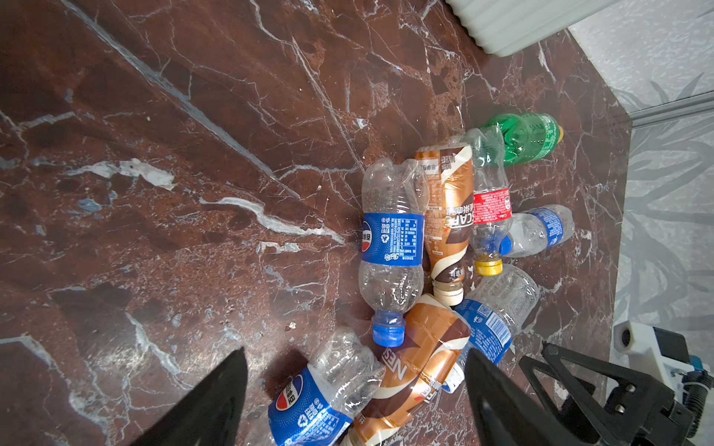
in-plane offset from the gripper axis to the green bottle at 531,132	21.9 centimetres to the right, 4.2 centimetres up.
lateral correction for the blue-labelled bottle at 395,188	3.7 centimetres to the right.
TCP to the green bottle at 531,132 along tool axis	25.5 centimetres.
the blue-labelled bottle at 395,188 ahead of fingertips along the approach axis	14.3 centimetres.
